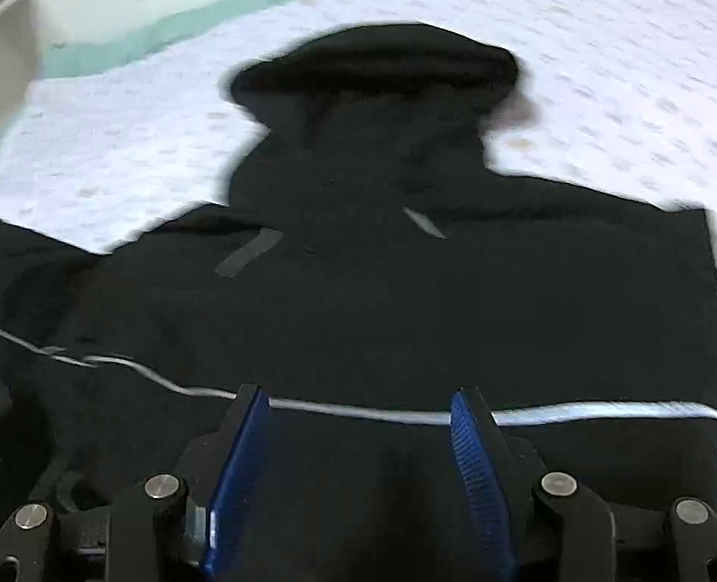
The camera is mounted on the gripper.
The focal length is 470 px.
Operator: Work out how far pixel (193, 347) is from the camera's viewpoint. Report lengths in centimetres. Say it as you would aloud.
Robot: Thirty-one centimetres.
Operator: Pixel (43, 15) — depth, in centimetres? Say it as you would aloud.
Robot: Ninety-two centimetres.
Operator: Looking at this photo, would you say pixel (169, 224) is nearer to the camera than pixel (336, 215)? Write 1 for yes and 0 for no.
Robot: 0
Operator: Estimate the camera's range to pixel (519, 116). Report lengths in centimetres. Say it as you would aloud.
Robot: Thirty-seven centimetres.
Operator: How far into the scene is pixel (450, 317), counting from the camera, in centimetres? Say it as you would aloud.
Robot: Twenty-six centimetres.
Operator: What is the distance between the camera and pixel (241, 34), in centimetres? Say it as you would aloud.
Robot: Seventy-one centimetres.
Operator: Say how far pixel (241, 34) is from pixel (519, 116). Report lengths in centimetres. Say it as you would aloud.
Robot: Fifty-six centimetres.
